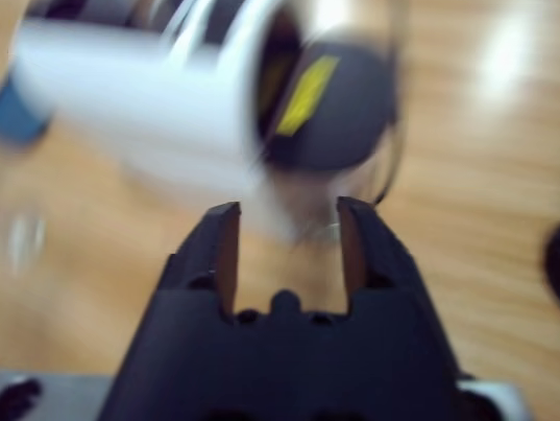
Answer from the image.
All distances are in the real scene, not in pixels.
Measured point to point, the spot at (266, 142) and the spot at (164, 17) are 3.4 inches apart.
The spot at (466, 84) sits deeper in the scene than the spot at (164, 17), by 7.7 inches.
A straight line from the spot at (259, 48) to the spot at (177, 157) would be 3.4 inches long.
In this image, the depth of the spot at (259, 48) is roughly 6.5 inches.
